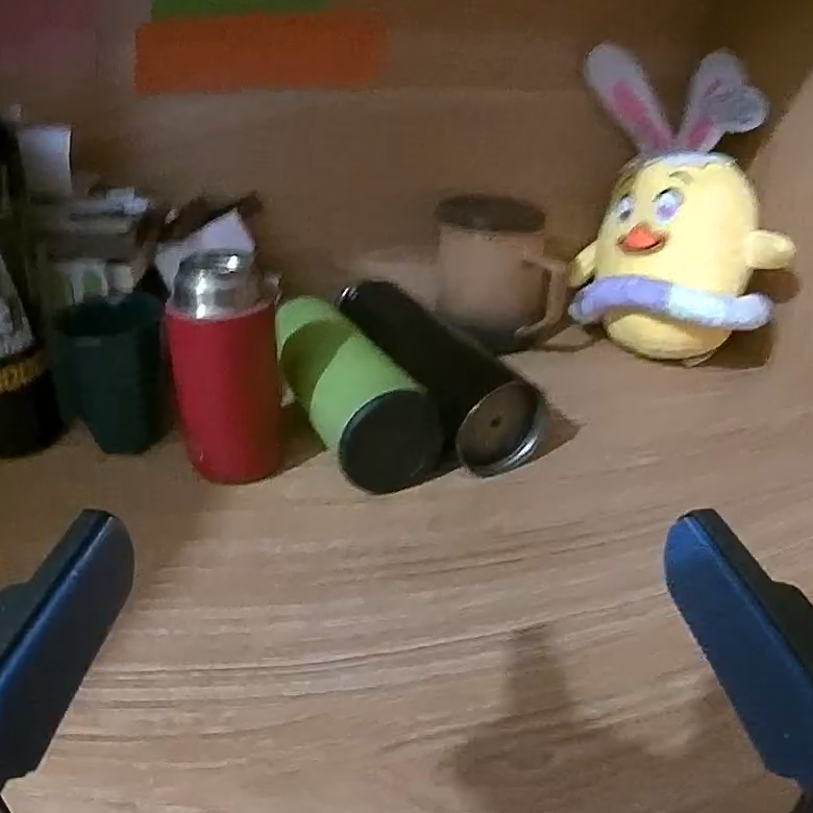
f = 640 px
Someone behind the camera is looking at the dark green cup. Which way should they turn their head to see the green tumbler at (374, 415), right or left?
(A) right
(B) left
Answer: (A)
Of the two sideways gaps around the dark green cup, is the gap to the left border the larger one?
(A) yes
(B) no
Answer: (B)
